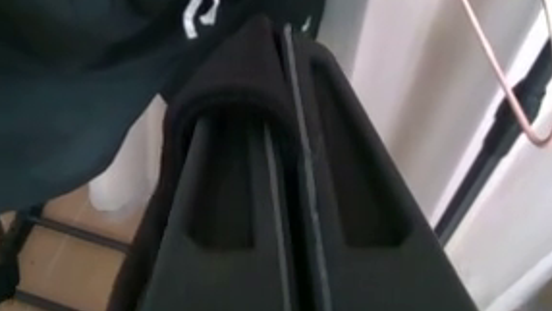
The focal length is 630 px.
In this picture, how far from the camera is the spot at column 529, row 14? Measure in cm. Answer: 75
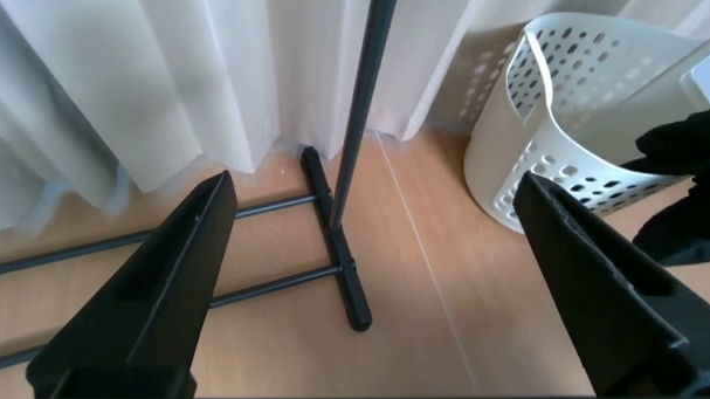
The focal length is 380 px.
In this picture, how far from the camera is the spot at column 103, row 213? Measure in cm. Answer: 77
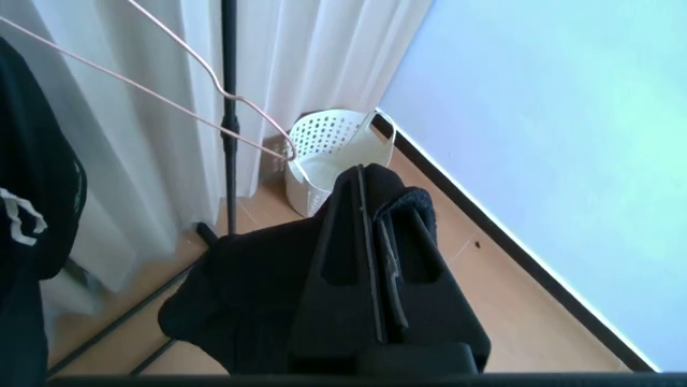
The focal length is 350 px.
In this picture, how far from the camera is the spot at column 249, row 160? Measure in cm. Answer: 125
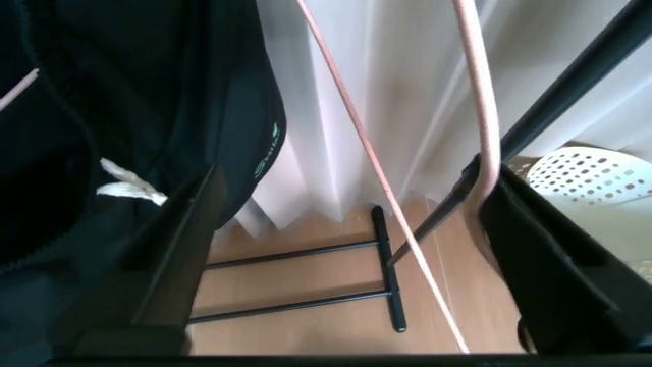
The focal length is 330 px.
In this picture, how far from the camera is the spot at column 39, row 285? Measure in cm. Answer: 27
